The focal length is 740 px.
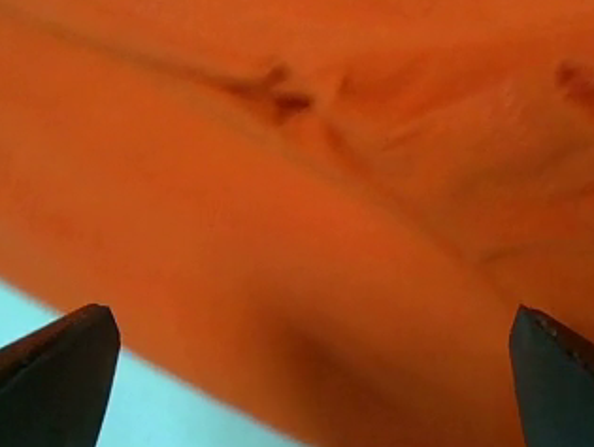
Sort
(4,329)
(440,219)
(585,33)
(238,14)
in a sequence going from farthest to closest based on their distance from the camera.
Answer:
(4,329), (238,14), (440,219), (585,33)

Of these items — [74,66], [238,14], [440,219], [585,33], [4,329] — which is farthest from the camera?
[4,329]

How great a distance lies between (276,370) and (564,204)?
0.330 feet

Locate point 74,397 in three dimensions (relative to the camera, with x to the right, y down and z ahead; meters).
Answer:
(-0.038, 0.030, 0.130)

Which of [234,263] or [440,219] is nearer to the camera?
[440,219]

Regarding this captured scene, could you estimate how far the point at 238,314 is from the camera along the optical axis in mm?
231

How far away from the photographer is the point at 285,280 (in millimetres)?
221

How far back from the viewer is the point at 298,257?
0.716ft

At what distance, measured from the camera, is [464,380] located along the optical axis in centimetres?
19.9

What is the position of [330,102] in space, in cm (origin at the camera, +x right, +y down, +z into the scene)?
(1.0, -3.4, 20.8)

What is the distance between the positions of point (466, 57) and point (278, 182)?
6.5 centimetres

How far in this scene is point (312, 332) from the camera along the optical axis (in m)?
0.220

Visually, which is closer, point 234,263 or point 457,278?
point 457,278

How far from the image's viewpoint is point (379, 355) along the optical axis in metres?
0.210

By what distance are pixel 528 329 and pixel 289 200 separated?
9.5 centimetres

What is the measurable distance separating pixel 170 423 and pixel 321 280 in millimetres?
81

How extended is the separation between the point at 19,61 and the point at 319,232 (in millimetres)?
124

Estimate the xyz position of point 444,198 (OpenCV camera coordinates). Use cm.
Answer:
(3.9, -0.6, 19.4)

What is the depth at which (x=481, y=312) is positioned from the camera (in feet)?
0.637

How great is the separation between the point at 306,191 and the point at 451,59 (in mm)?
56

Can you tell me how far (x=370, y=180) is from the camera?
20.4cm

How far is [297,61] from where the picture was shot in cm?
21.1

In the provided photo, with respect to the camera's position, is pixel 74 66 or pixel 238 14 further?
pixel 74 66
